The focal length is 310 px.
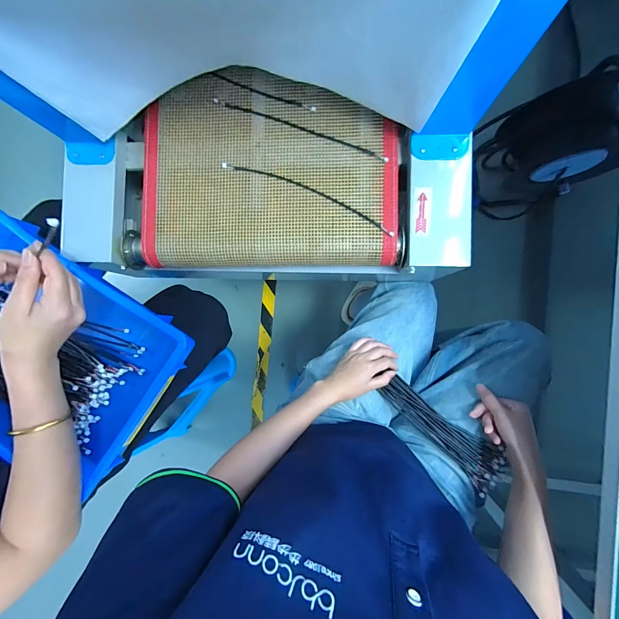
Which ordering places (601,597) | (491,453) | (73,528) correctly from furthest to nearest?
1. (491,453)
2. (73,528)
3. (601,597)

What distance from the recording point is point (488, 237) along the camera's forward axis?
1006mm

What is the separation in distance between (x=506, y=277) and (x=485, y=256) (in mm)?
95

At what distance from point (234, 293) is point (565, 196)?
3.567 feet

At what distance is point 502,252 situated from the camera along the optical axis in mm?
992

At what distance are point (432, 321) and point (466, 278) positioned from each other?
1.957 feet

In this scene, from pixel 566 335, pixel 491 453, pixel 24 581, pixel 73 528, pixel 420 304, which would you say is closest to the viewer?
pixel 24 581

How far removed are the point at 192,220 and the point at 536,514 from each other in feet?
2.008

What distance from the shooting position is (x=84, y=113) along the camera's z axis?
414 millimetres

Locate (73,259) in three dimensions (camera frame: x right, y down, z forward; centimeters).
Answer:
(-36.1, -7.7, 46.6)

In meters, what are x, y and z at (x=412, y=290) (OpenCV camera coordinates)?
(0.195, -0.036, 0.578)

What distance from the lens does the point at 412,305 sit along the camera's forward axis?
56.1cm

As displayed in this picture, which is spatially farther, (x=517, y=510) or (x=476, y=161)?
(x=476, y=161)

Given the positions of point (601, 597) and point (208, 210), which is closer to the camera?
point (601, 597)

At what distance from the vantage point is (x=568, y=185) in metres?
0.887

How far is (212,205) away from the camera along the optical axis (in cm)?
48.0

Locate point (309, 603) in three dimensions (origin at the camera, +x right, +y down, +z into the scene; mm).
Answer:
(0, 196, 203)

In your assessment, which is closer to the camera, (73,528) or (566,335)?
(73,528)

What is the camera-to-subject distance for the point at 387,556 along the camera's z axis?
245 millimetres

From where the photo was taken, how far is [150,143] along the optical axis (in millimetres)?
481

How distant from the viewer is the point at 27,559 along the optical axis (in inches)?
13.60

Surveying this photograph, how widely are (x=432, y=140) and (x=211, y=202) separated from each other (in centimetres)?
33.8

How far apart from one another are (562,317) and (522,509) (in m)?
0.750
